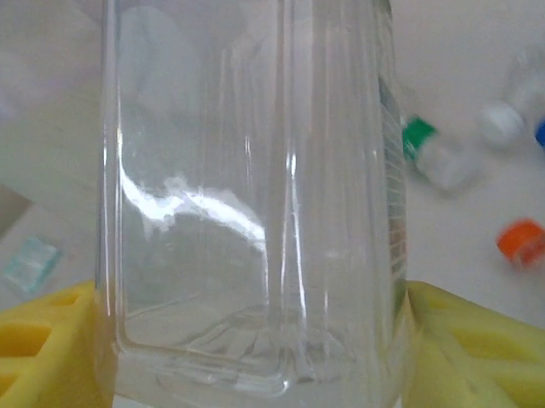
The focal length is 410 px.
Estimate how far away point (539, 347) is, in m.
0.058
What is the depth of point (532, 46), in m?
0.406
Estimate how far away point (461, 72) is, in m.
0.429
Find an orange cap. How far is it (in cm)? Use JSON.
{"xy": [523, 242], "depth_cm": 26.1}
